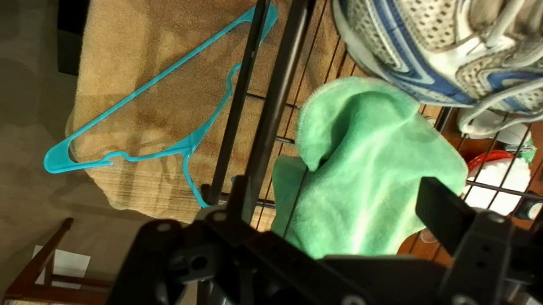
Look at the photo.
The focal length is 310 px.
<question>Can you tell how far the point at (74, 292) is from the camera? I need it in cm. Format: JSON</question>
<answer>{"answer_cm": 102.3}</answer>
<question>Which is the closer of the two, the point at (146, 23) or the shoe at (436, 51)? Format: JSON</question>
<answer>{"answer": "shoe at (436, 51)"}</answer>
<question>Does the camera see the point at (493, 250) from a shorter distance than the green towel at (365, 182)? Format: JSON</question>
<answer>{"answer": true}</answer>
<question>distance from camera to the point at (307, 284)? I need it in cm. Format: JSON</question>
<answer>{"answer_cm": 7.4}</answer>
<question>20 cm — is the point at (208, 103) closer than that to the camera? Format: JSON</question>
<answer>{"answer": false}</answer>
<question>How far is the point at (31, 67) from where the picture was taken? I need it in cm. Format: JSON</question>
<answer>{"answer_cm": 112.2}</answer>
